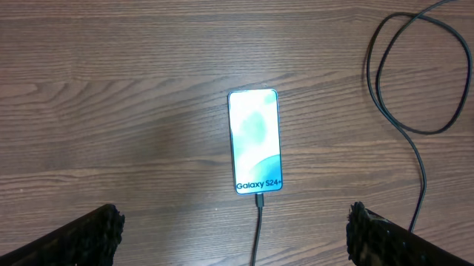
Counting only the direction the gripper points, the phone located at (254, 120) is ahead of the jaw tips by 27 cm.
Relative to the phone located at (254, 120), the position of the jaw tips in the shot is lower.
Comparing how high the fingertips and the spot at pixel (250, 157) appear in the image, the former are lower.
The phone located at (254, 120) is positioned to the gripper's right.
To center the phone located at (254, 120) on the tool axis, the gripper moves 3 cm right and 7 cm down.
